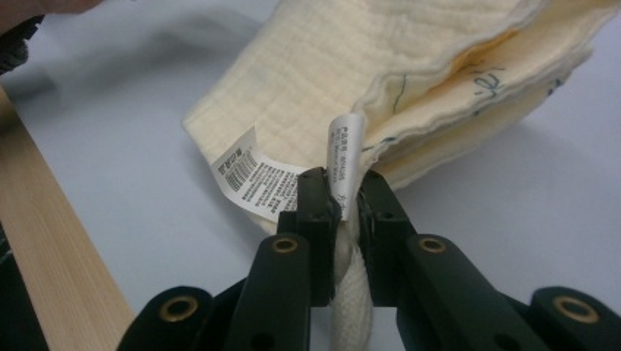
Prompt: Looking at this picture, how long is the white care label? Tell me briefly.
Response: Roughly 3.0cm.

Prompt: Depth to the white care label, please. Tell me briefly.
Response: Roughly 9.4cm.

